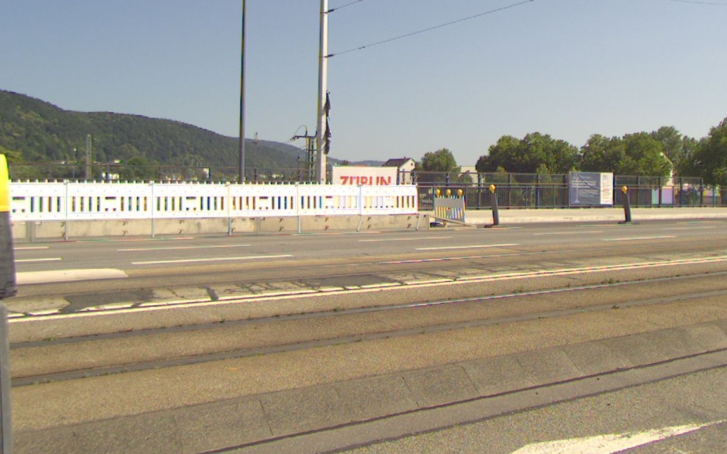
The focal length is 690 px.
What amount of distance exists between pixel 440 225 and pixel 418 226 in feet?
2.83

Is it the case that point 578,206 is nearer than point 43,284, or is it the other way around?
point 43,284

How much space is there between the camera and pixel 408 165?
32993 mm

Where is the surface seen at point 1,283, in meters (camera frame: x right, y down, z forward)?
(-4.09, 0.61, 7.88)

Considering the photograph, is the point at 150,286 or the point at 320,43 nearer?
the point at 150,286

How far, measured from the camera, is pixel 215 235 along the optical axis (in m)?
17.9

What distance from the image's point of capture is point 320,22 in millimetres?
25041

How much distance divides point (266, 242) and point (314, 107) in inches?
422

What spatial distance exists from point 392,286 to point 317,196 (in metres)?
13.7

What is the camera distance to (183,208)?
19.3m

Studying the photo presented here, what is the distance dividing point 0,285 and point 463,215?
21952 mm

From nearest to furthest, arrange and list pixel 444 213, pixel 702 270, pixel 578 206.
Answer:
pixel 702 270, pixel 444 213, pixel 578 206

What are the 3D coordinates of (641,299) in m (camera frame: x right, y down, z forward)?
(2.90, 0.72, 7.29)

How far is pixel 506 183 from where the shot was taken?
35856 millimetres

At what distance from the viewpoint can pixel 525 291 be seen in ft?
25.4

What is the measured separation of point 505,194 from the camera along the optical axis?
36.1 metres

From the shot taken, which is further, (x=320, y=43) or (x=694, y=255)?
(x=320, y=43)

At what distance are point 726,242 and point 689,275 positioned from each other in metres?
5.35

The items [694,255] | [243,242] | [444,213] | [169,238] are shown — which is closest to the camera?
[694,255]

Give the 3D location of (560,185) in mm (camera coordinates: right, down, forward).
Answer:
(10746, -2218, 37869)

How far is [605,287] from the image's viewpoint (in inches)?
317

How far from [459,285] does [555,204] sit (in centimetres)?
2829

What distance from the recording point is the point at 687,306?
6.99 metres
